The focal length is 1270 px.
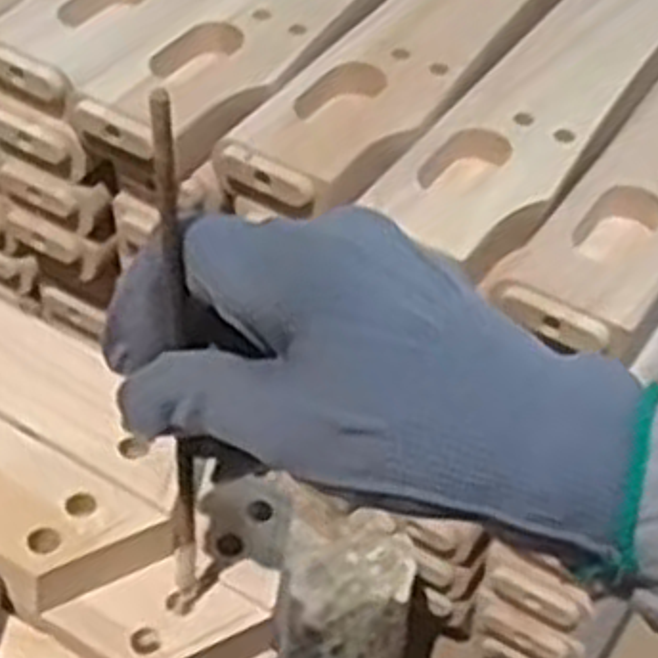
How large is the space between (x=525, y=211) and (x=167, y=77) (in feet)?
0.637

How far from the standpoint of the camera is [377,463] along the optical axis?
11.51 inches

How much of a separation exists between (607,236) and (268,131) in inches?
6.50

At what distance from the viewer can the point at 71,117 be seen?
0.640 meters

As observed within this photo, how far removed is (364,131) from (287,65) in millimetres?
64

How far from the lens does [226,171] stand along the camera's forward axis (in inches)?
24.14

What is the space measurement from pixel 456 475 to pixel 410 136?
35.2cm

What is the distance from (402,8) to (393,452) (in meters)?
0.448

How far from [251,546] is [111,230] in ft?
0.978

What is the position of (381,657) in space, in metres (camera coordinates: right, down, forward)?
(0.028, 0.176, 0.670)

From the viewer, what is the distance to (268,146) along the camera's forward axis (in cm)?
60.4

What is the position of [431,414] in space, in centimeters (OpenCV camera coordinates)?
(2.3, 1.9, 28.8)

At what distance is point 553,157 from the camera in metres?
0.610

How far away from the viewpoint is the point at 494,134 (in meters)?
0.626

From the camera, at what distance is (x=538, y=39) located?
2.234 ft

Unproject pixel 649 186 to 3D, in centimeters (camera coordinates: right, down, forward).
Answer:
(14.8, -6.5, 59.8)

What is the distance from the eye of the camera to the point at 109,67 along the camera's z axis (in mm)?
643

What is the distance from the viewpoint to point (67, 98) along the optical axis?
0.644 metres
